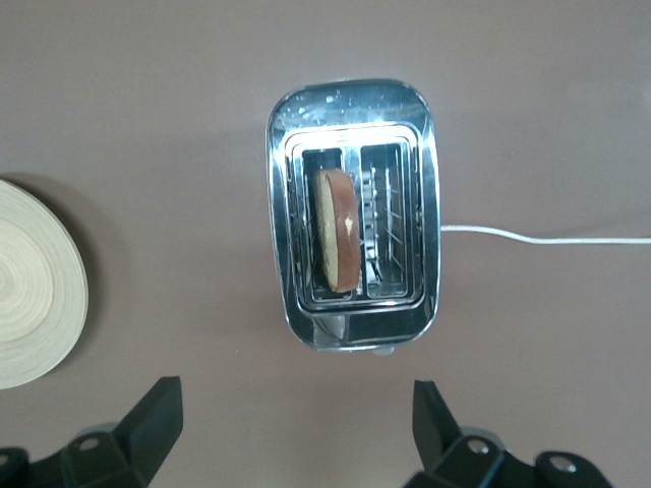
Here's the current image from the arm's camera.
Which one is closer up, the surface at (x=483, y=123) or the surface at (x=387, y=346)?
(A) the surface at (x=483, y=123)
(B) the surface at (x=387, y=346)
(B) the surface at (x=387, y=346)
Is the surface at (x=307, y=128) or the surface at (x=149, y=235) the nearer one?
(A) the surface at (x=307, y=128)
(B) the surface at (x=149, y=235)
(A) the surface at (x=307, y=128)
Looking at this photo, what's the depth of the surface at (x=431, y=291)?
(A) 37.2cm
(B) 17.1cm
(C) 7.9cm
(A) 37.2cm
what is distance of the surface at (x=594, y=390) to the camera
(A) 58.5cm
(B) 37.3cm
(A) 58.5cm
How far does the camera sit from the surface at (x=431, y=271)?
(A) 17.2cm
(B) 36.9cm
(B) 36.9cm
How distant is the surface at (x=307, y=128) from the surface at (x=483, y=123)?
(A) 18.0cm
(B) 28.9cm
(B) 28.9cm
